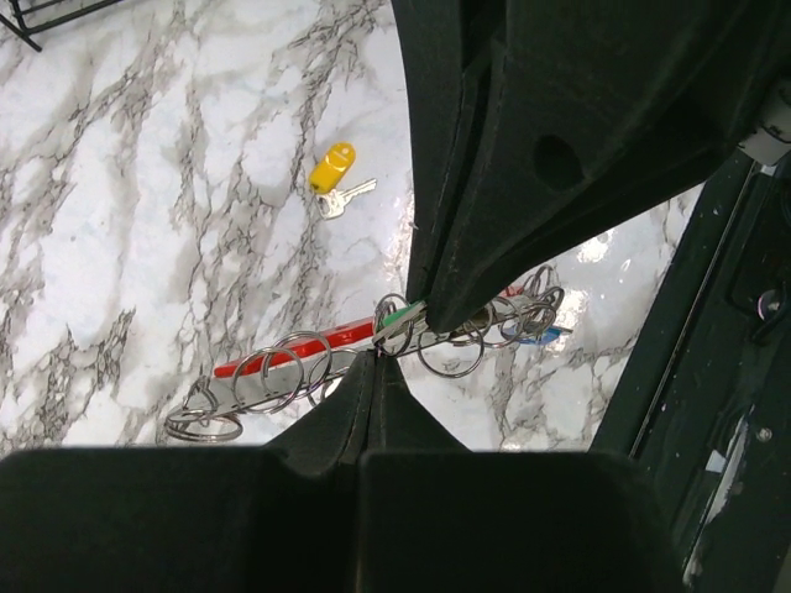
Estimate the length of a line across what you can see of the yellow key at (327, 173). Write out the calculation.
Physical span: about 4.9 cm
Opposite edges: (314, 191), (349, 145)
Span in pixels = sqrt((349 - 314)^2 + (191 - 145)^2) = 58 px
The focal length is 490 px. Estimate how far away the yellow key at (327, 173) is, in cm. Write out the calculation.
Distance from the camera = focal length * physical span / span in pixels = 490 * 4.9 / 58 = 41.4 cm
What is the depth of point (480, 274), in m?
0.10
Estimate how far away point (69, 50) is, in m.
0.42
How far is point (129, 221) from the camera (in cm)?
40.2
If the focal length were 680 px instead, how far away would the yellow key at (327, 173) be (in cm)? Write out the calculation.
Distance from the camera = focal length * physical span / span in pixels = 680 * 4.9 / 58 = 57.4 cm
